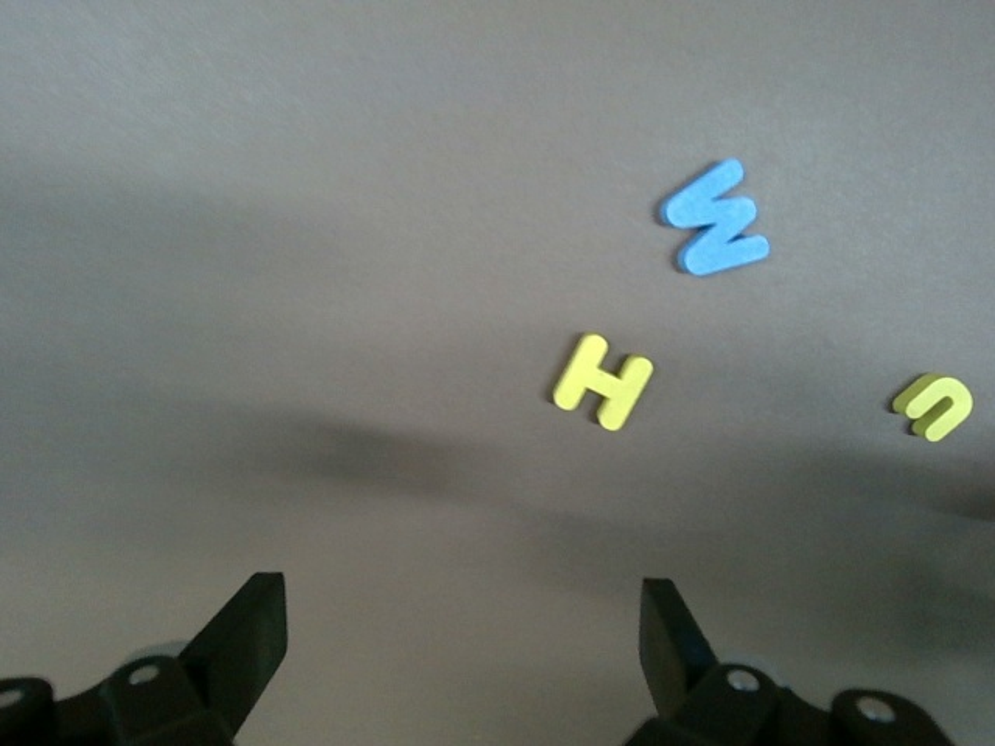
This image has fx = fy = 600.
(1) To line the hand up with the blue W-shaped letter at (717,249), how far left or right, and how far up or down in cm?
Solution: Right by 9.0 centimeters and up by 10.5 centimeters.
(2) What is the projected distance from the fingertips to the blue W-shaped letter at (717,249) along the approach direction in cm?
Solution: 6.9 centimeters.
